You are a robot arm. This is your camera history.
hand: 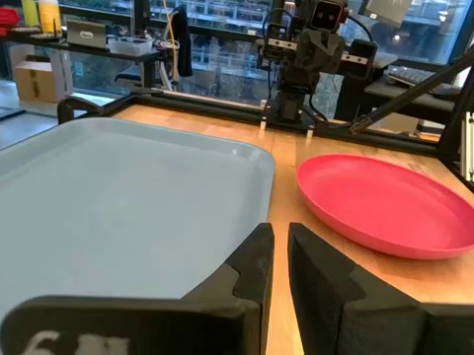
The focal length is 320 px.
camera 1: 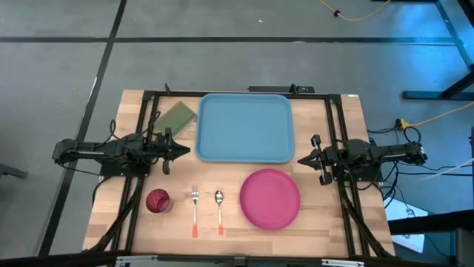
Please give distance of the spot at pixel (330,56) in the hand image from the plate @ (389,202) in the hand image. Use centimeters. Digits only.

24

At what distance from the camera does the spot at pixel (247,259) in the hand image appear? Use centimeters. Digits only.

7

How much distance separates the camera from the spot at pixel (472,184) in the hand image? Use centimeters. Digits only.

57

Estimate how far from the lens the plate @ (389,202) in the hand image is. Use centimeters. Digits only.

47

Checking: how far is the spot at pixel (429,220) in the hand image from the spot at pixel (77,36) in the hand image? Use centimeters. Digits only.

205

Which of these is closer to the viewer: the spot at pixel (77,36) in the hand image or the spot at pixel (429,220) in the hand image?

spot at pixel (429,220) in the hand image

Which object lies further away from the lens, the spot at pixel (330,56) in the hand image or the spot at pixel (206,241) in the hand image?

spot at pixel (330,56) in the hand image

